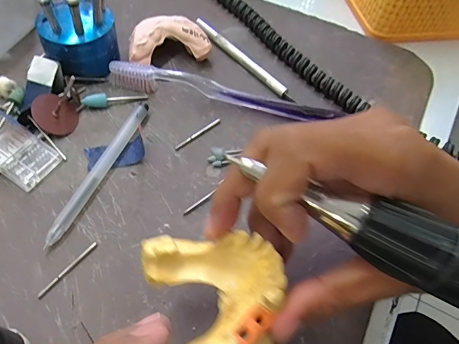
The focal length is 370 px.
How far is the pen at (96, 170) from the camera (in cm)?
25.2
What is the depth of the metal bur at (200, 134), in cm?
27.5
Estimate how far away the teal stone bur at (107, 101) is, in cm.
28.5
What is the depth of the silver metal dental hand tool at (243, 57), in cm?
31.6
